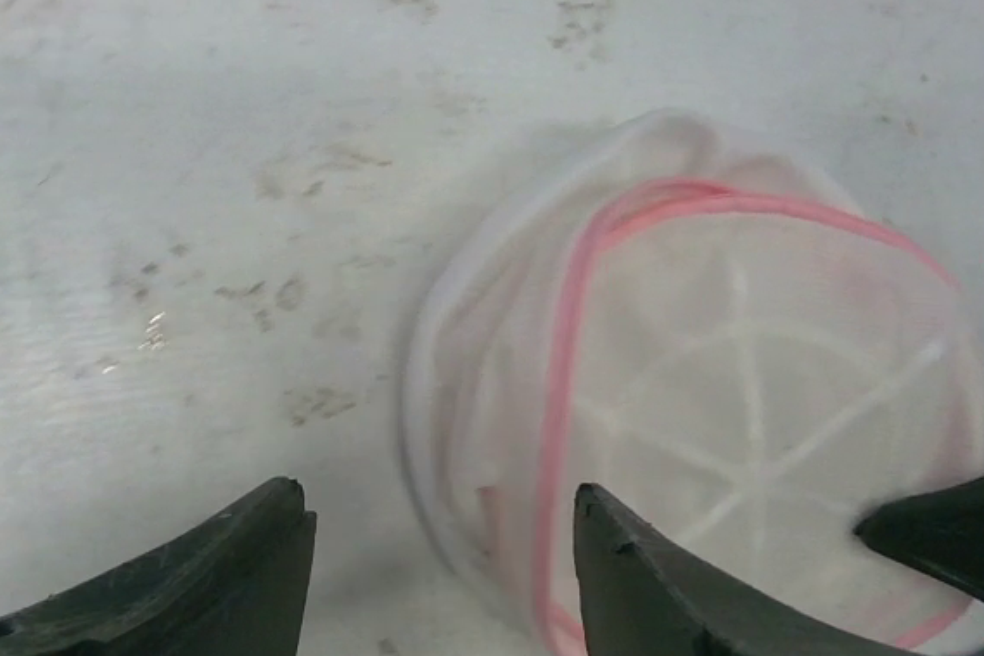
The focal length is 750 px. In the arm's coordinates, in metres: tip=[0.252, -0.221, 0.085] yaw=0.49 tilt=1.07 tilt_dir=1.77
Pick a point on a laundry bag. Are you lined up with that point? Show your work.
Laundry bag: at (694, 345)
Spot straight below the gripper: (324, 494)
Error right in the picture: about 0.083 m
Error up in the picture: about 0.041 m
Picture right, in the arm's axes = (cos(yaw), sin(yaw)) = (cos(0.49), sin(0.49)) = (0.882, 0.471)
Picture up, in the arm's axes = (-sin(yaw), cos(yaw)) = (-0.471, 0.882)
Move = error right * picture right + error up * picture up = 0.083 * (0.882, 0.471) + 0.041 * (-0.471, 0.882) = (0.054, 0.075) m
Goal = tip + move = (0.252, -0.221) + (0.054, 0.075) = (0.306, -0.146) m
Length of the move = sqrt(0.054^2 + 0.075^2) = 0.092 m
Lined up (within 0.02 m)? 0.092 >= 0.02, so no
